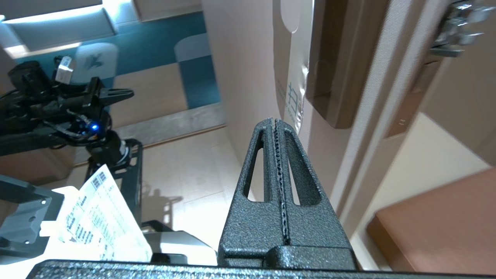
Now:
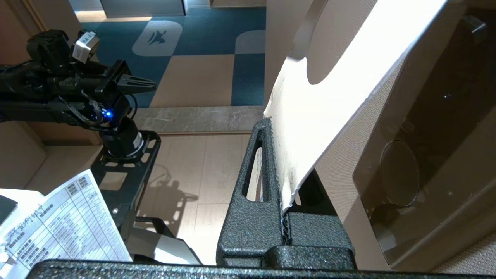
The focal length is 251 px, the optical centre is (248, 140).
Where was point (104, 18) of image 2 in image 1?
[27, 53]
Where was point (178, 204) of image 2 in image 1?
[165, 208]
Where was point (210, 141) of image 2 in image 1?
[178, 145]
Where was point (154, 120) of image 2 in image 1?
hidden
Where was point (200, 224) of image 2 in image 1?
[192, 219]
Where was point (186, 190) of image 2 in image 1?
[168, 194]
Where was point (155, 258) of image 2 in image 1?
[163, 251]
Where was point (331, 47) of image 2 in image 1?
[270, 28]
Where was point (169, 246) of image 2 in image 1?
[173, 238]
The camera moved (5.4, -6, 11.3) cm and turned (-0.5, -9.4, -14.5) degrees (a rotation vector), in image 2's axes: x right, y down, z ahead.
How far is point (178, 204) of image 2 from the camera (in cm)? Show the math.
Same point in image 1: (165, 208)
Lens distortion: small
Without the rotation = (165, 208) rotated by (0.5, 9.4, 14.5) degrees = (195, 186)
Shift in y = 186 − 204 = -18 px
Pixels from centre = 186 − 140 = 46 px
Depth = (focal length × move down − pixels from centre × move ahead) ÷ shift = (251 × (-6) − 46 × 11.3) ÷ (-18) = (-1506 − 519.8) ÷ (-18) = -2025.8 ÷ (-18) = 112.5 cm
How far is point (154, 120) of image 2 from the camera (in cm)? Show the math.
Same point in image 1: hidden, so can't triangulate
Estimated depth ≈ 153.3 cm
